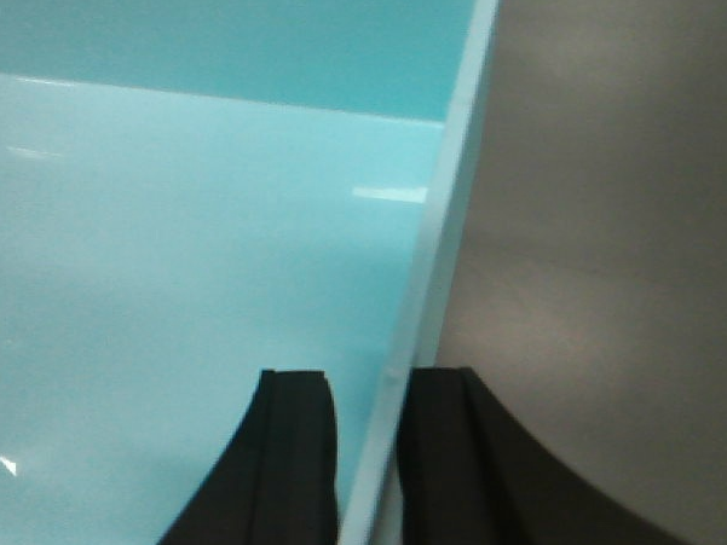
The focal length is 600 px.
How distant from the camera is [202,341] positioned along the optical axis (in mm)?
209

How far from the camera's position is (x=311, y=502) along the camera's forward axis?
7.9cm

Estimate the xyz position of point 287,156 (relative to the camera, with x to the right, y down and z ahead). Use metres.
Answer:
(-0.028, -0.043, 0.218)

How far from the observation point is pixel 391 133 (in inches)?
8.81

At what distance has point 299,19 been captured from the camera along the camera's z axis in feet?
0.629

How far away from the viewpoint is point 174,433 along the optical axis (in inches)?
8.30

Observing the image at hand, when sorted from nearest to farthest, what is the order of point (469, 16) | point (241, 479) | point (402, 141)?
1. point (241, 479)
2. point (469, 16)
3. point (402, 141)

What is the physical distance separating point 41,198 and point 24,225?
0.45 inches

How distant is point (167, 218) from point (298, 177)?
0.048 metres

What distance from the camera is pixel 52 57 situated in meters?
0.230

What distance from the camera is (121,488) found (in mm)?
208

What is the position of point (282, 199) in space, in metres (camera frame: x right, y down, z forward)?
(-0.029, -0.026, 0.212)

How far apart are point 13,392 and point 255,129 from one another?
4.97 inches

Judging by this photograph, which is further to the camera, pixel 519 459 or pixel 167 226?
pixel 167 226

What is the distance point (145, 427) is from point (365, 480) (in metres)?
0.131

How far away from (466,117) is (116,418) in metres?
0.156

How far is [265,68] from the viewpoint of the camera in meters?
0.211

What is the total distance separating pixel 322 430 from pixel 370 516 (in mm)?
17

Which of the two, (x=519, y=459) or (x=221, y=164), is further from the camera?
(x=221, y=164)

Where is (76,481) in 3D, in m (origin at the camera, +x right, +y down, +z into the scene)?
(-0.095, 0.069, 0.204)

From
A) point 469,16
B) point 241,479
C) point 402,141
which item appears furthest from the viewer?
point 402,141

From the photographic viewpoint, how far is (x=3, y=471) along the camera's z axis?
20.5cm

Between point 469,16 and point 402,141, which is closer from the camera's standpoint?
point 469,16
